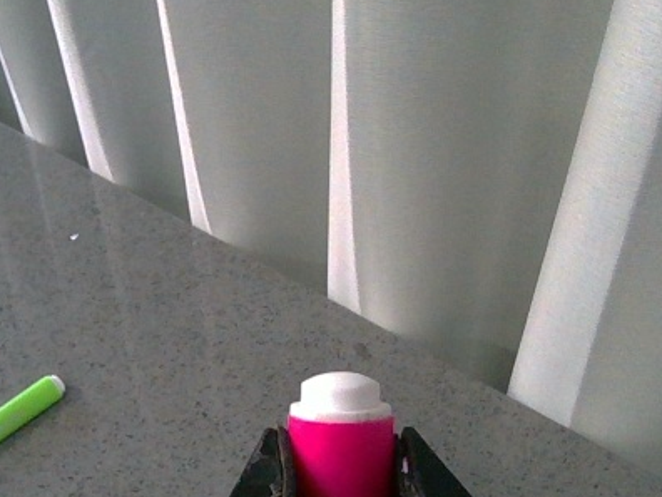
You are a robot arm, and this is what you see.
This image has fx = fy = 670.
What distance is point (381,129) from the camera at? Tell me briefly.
Point (381,129) appears at a camera distance of 36.3 centimetres.
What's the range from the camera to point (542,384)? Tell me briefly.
In camera coordinates, point (542,384) has a depth of 36.5 centimetres.
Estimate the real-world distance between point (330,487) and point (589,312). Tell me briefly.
The real-world distance between point (330,487) and point (589,312) is approximately 26.2 centimetres.
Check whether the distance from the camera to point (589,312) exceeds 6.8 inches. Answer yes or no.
Yes.
